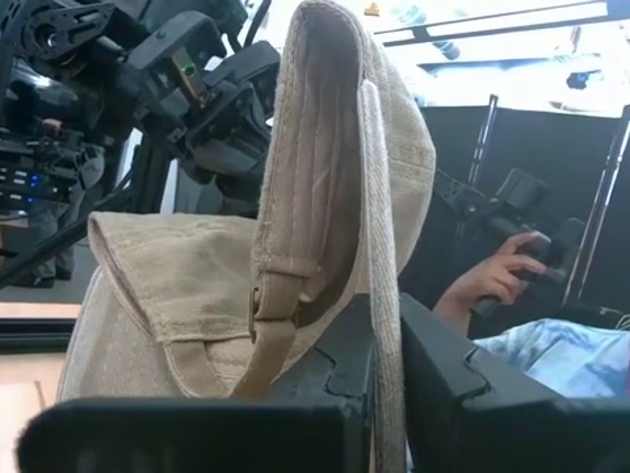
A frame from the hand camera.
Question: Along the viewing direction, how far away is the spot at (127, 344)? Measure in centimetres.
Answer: Looks like 17.9 cm.

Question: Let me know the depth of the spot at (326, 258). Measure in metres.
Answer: Estimated at 0.146 m.

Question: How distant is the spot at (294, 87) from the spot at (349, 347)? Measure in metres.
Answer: That's roughly 0.091 m.

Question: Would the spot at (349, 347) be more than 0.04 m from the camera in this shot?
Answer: Yes

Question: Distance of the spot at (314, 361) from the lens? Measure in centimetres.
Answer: The camera is 6.9 cm from the spot at (314, 361).

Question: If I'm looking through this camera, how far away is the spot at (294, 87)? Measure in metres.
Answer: Close to 0.135 m.

